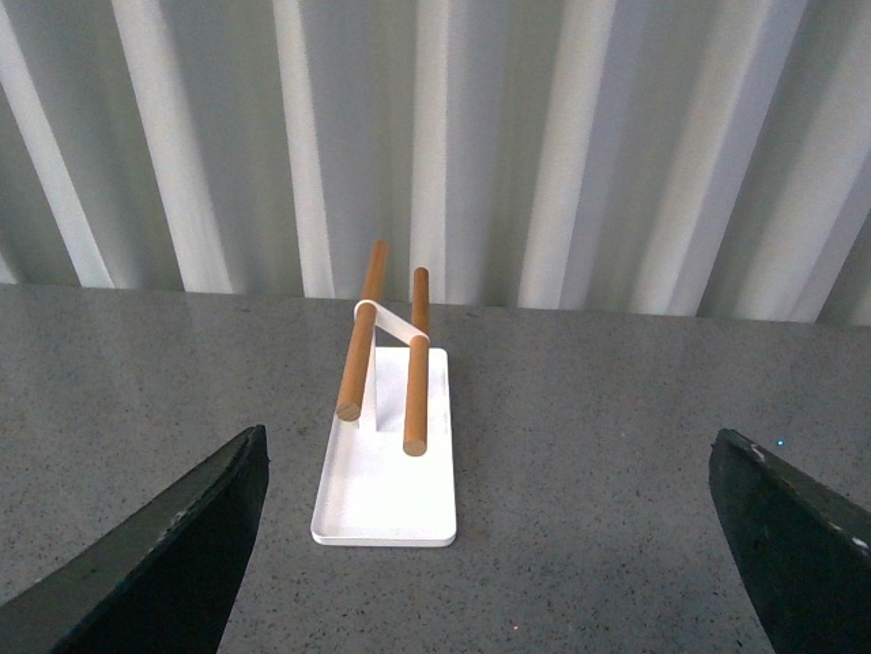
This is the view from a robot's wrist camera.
Q: The white tray at (383, 497): lateral and vertical shift needed to align the TCP? Report lengths in centimeters.
A: Left 5.0 cm / down 26.0 cm.
Q: Would moving the gripper 10 cm in its pointing direction leave it still before the white tray at (383, 497)? True or false?
A: True.
